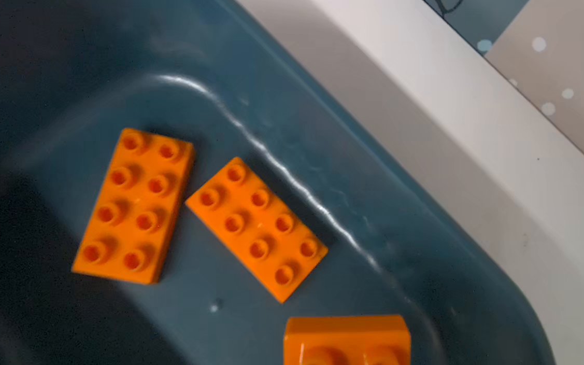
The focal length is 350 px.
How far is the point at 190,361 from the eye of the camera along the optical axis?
16.2 centimetres

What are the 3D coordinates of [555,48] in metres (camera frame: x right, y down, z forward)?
(0.162, -0.077, 0.194)

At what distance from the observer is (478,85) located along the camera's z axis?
0.21 metres

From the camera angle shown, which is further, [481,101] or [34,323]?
[481,101]

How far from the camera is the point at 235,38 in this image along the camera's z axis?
146 mm

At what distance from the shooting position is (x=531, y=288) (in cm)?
17.5

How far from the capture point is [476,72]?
0.699ft

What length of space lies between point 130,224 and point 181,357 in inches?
2.35

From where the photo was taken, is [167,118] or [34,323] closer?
[34,323]

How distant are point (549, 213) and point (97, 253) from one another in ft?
0.78

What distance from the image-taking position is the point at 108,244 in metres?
0.17

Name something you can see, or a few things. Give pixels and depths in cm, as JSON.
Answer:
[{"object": "small tub", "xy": [513, 323], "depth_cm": 11.3}]

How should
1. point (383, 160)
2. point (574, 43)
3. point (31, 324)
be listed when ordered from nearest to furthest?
point (383, 160)
point (31, 324)
point (574, 43)

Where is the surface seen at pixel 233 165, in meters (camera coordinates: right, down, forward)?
(-0.026, -0.007, 0.175)

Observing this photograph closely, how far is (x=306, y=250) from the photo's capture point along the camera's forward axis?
16.7 centimetres

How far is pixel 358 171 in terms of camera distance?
0.14 meters

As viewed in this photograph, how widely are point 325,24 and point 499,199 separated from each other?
0.14 metres

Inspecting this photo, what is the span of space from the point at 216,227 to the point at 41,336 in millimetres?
81
